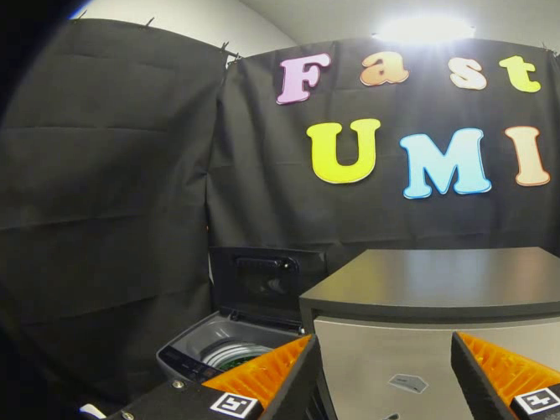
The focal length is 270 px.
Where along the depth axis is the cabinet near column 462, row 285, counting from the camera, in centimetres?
Around 26.7 cm

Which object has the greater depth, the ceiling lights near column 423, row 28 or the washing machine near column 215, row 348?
The ceiling lights

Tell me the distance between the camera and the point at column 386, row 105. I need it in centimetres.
Around 105.3 cm

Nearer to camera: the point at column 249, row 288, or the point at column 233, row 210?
The point at column 249, row 288

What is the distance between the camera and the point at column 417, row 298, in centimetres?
Around 26.0 cm

